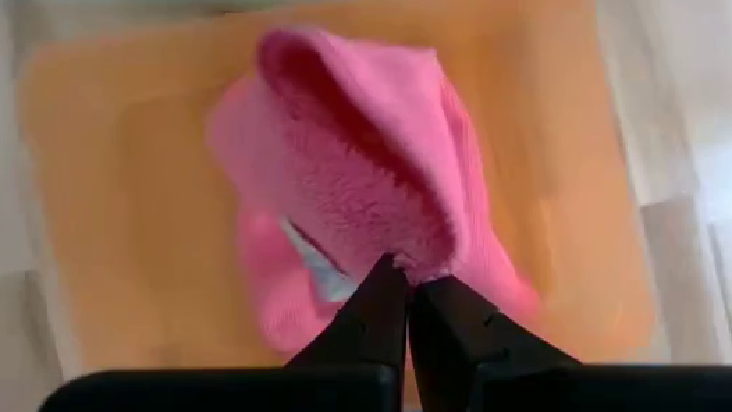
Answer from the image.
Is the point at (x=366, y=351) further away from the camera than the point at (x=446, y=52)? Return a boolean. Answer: False
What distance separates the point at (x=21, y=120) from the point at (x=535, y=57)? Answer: My estimate is 29.9 cm.
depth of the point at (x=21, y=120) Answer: The depth is 24.4 cm.
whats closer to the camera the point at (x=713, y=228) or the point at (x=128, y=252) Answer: That would be the point at (x=128, y=252).
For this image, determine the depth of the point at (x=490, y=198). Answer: That's 27.5 cm.
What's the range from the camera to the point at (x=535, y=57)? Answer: The depth is 27.9 cm.
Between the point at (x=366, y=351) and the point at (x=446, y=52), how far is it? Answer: Close to 24.1 cm.
